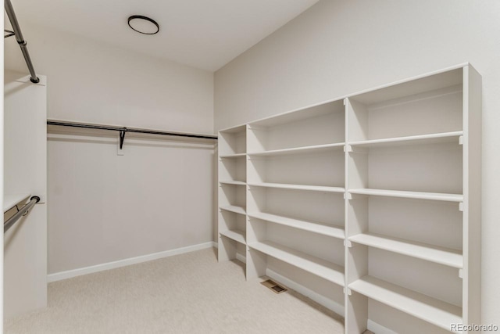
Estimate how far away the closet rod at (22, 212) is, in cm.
159.7
